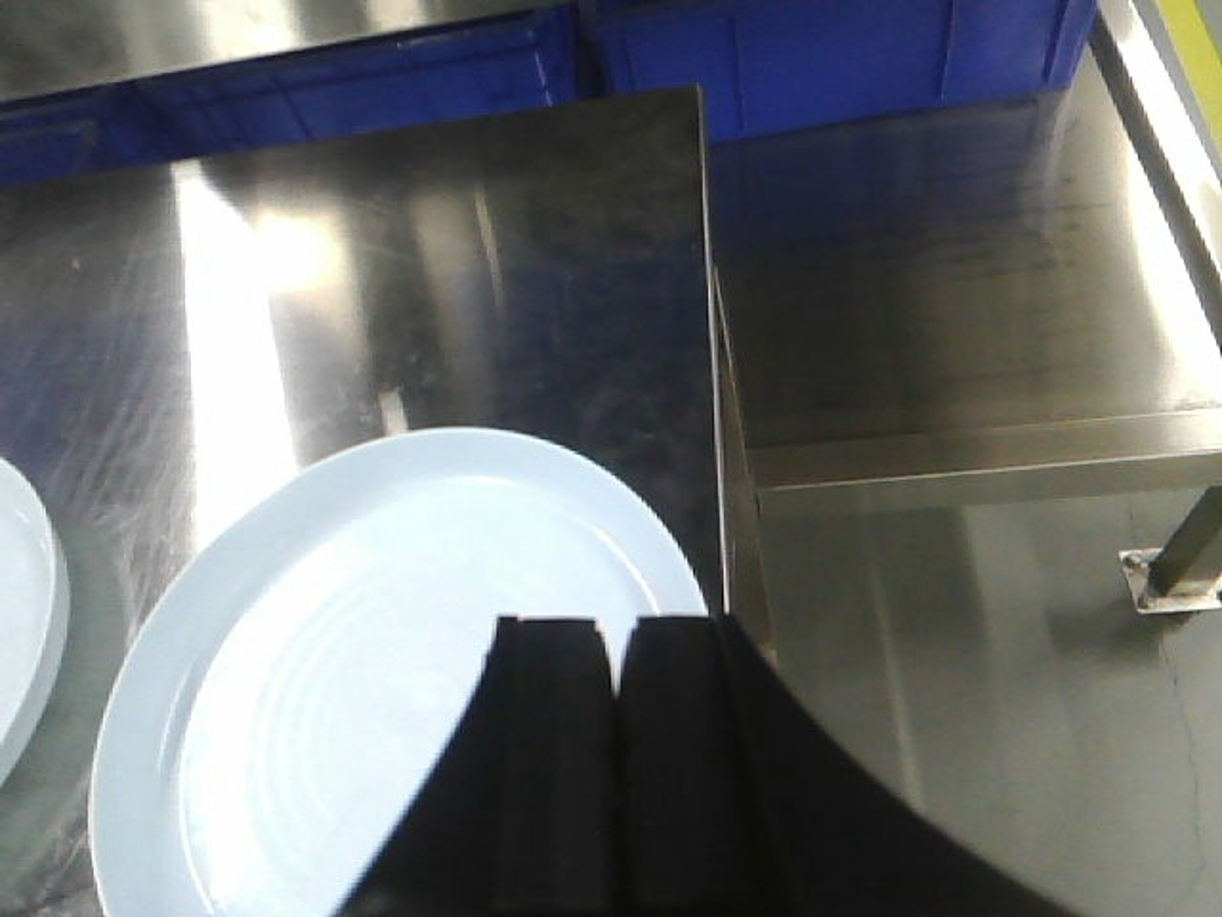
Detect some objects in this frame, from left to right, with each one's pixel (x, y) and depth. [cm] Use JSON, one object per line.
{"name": "white plate", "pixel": [275, 715], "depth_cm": 29.8}
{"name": "blue plastic crate", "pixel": [758, 65], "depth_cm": 92.9}

